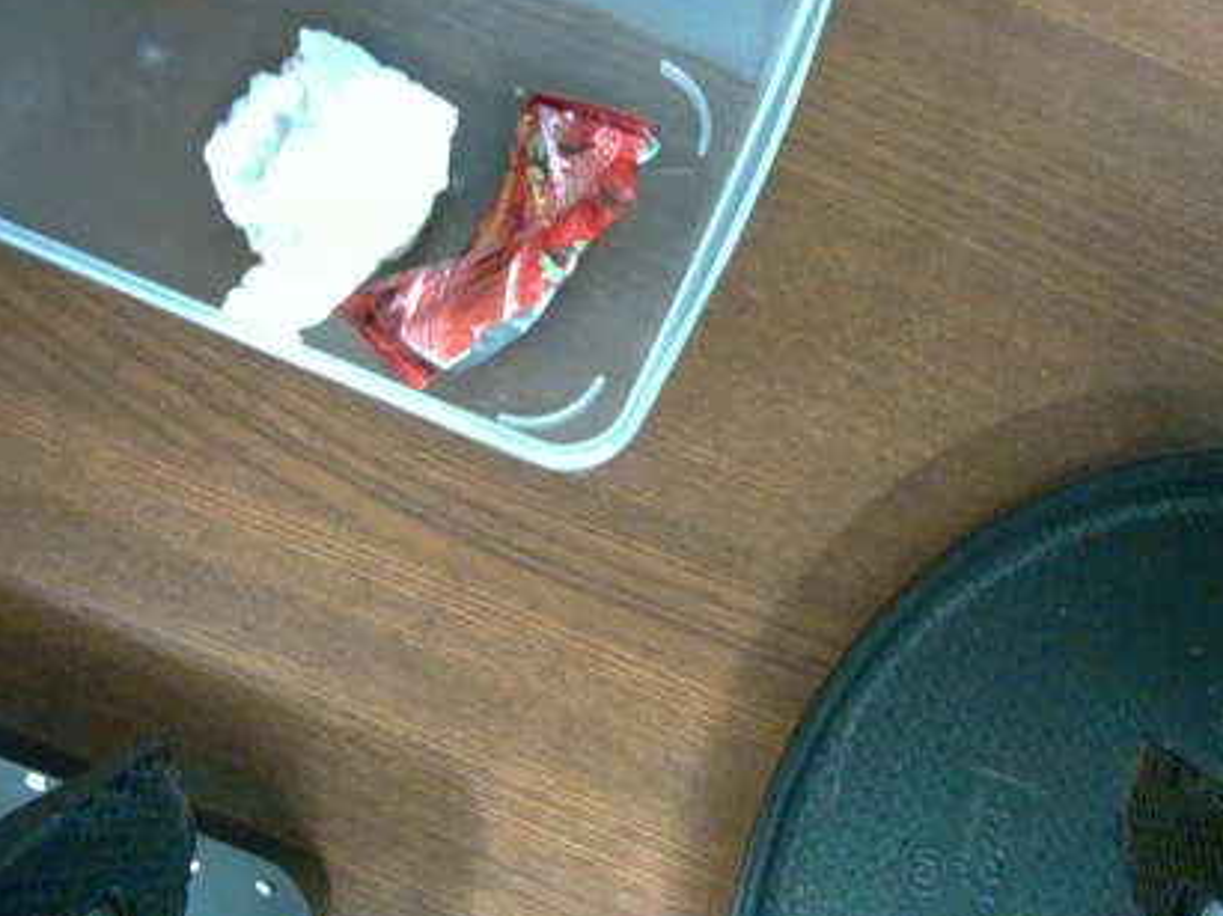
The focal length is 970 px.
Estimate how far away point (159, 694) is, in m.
0.307
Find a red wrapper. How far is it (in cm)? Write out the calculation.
Location: (438, 313)
Edges: (394, 363), (621, 111)
Size in the image = √((621 - 394)² + (363 - 111)²) = 339 px
Actual size ≈ 11.1 cm
Distance from the camera = focal length · actual size / size in the image = 970 · 11.1 / 339 = 31.8 cm
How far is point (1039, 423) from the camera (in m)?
0.338
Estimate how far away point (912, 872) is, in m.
0.304
